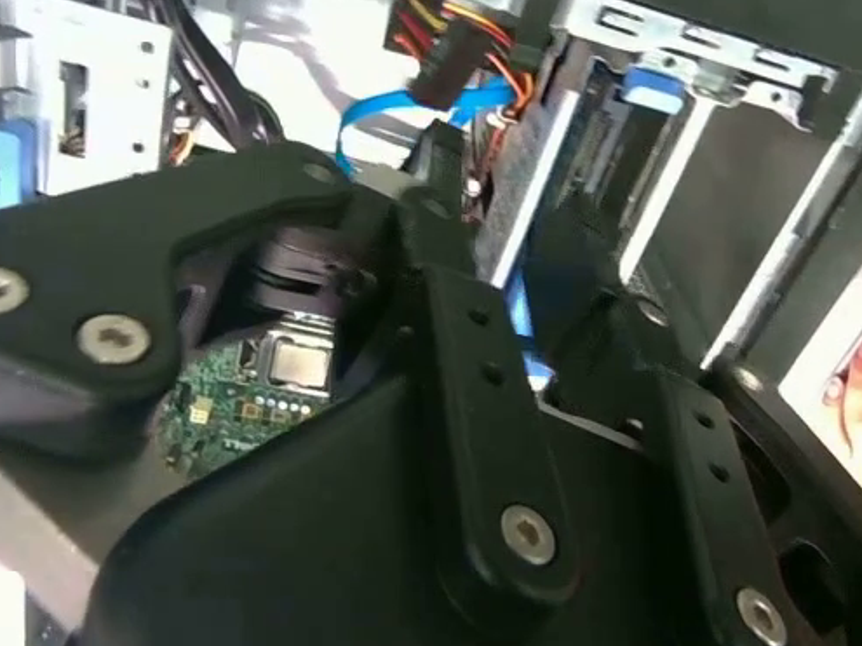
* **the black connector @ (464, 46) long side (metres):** 0.024
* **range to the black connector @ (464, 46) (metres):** 0.174
